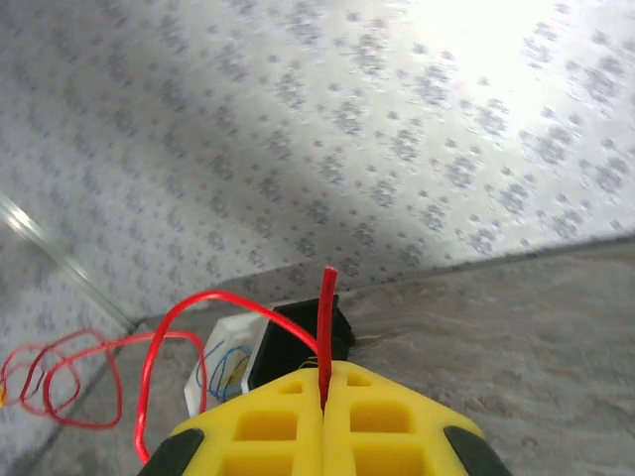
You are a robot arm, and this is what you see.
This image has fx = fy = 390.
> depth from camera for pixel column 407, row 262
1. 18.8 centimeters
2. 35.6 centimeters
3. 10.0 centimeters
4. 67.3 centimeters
4. 67.3 centimeters
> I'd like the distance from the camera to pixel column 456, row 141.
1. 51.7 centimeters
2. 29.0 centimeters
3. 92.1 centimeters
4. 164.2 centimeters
1. 51.7 centimeters
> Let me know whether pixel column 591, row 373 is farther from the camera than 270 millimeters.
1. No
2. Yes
2. Yes
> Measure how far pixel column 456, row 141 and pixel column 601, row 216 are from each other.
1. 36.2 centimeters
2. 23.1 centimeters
2. 23.1 centimeters
